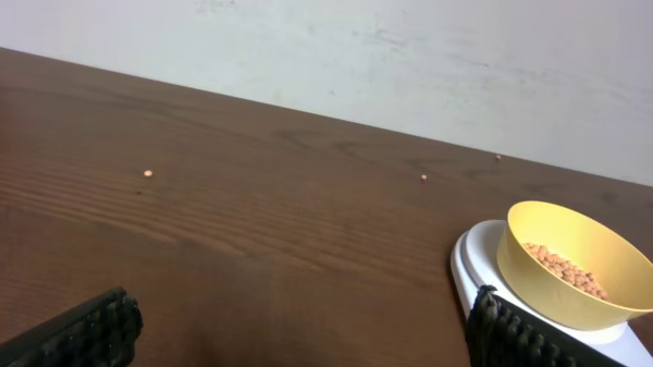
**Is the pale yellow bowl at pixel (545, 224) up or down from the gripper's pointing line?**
Move down.

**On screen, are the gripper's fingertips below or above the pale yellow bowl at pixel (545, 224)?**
The gripper's fingertips appear below the pale yellow bowl at pixel (545, 224) in the photo.

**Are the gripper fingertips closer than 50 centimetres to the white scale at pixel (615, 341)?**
yes

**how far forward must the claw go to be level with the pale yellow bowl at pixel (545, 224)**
About 21.8 centimetres, forward only.

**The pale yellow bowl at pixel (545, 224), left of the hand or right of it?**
Should be right.

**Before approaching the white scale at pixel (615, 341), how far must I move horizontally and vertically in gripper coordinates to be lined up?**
It's 25.3 centimetres right and 16.7 centimetres down in the gripper's frame.

